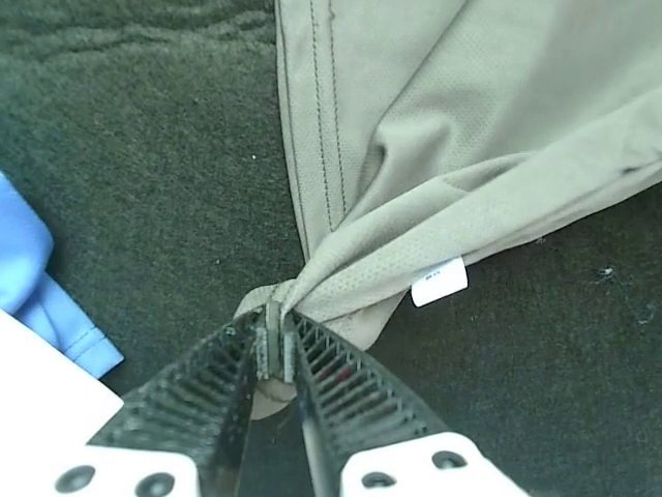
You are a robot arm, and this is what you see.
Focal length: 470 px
how far between the surface at [108, 466] and the surface at [340, 303]
Tell me briefly.
Around 87mm, point to point.

The surface at [364, 339] and the surface at [563, 33]: distance? Tell me briefly.
About 121mm apart.

distance from camera to the surface at [364, 339]? Tell me briefly.
Its depth is about 164mm.

does the camera sit more than 80mm from the surface at [398, 164]
yes

Tell me the depth offset from the surface at [108, 466] to the surface at [368, 101]. Tell me briefly.
by 92mm

